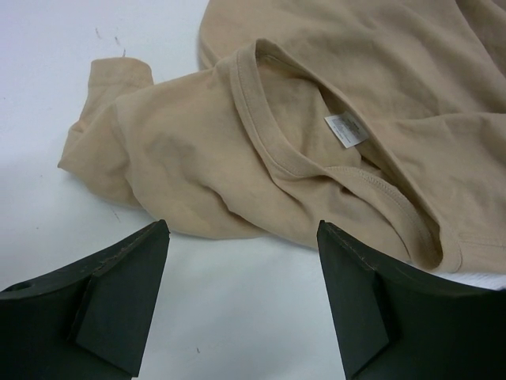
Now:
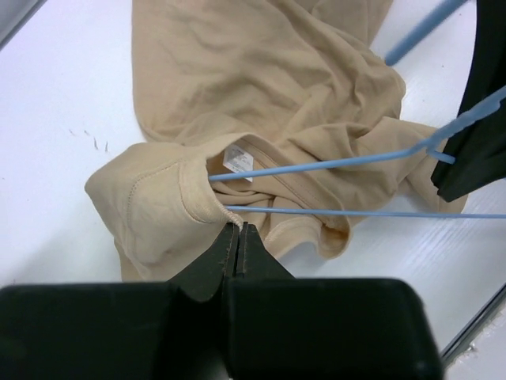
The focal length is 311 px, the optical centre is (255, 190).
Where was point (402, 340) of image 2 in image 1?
on the gripper
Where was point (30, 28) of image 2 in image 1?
out of view
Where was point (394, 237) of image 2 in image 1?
hidden
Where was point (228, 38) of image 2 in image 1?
out of view
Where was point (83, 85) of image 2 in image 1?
out of view
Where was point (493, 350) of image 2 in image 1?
out of view
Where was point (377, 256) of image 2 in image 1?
hidden
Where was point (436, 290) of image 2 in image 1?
out of view
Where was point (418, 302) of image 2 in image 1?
on the gripper
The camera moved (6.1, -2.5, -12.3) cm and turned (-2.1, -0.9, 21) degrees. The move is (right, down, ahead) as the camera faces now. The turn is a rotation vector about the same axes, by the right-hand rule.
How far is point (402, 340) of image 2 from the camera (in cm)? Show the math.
Same point in image 1: it moves with the camera, so can't triangulate
Depth ≈ 3.0 cm
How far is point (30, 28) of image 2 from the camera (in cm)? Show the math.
Same point in image 1: out of view, so can't triangulate
Depth ≈ 44.8 cm
